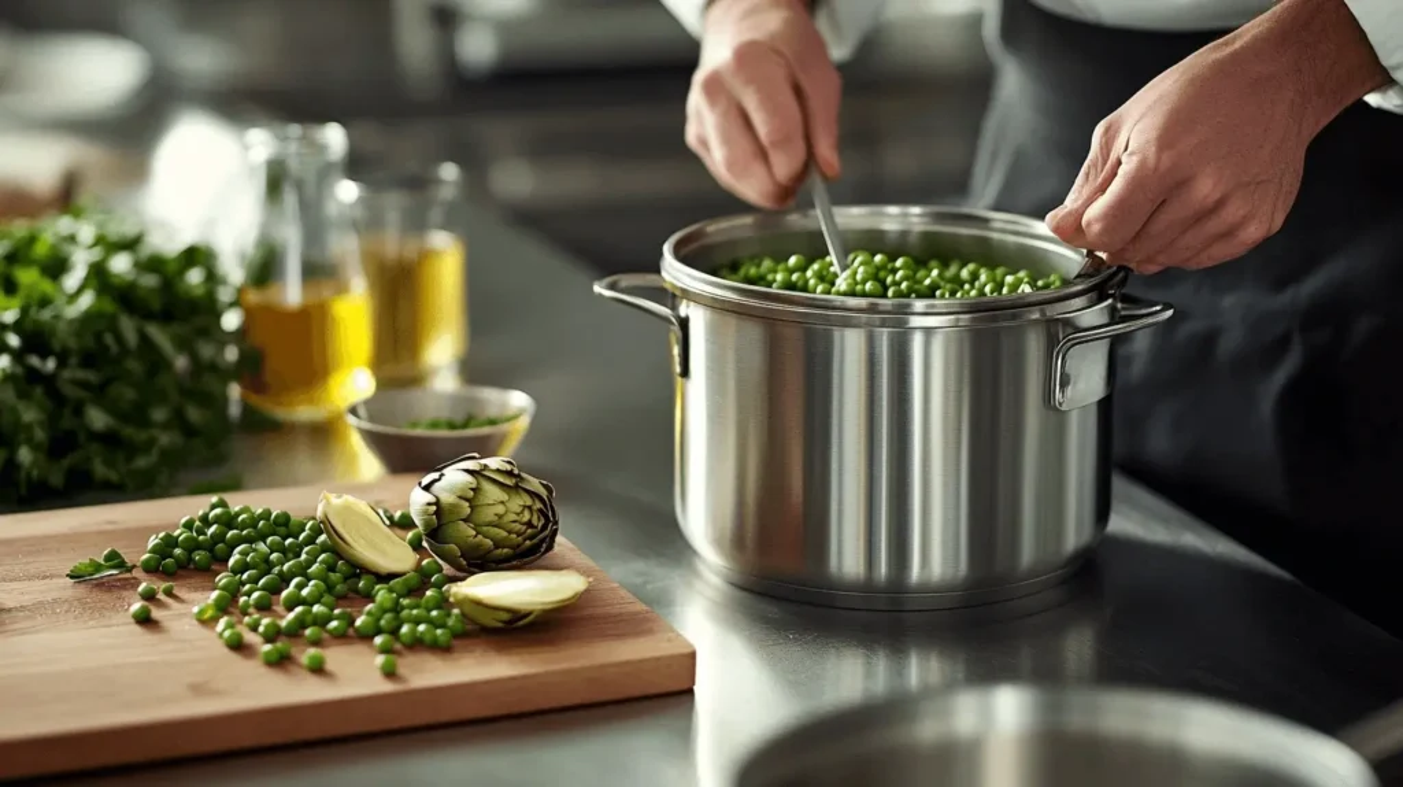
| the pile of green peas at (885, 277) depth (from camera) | 134.7cm |
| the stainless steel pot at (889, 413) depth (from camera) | 126.9cm |
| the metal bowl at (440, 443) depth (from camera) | 149.1cm |
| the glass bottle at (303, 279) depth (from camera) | 166.1cm |
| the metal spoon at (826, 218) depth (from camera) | 140.9cm |
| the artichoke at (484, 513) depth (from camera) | 130.4cm |
